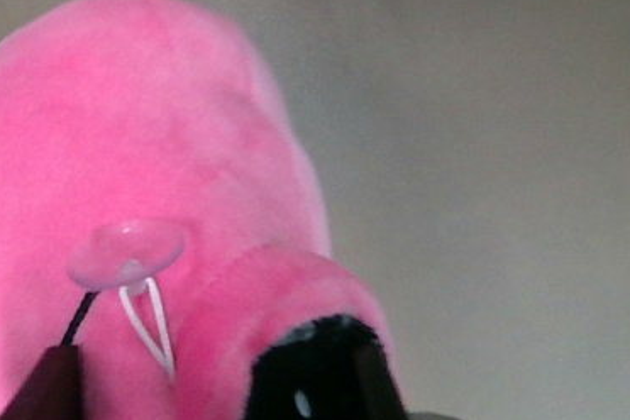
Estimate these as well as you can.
In the wrist view, how should the gripper be shifted to sit in line with the pink toy at (121,117)?
Left by 25 mm and up by 62 mm
Quick check: fingertips to the pink toy at (121,117), along the approach axis, how far?
Approx. 19 mm
